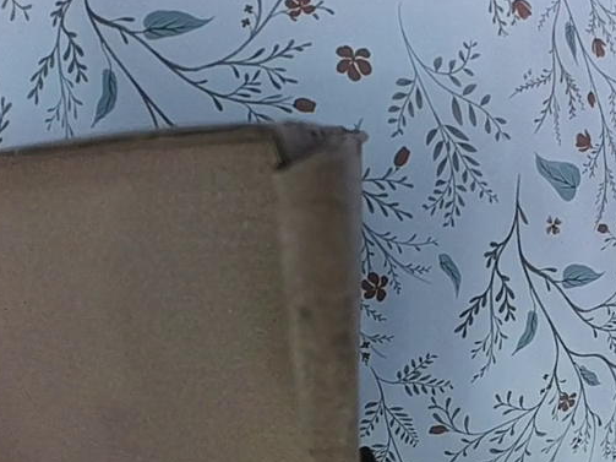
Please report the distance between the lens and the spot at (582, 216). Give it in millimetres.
195
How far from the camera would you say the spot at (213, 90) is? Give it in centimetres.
17.4
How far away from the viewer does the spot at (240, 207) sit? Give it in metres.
0.102
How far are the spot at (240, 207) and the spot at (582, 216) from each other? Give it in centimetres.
19.1
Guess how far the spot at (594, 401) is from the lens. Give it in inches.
8.8
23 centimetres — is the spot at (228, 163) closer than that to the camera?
yes
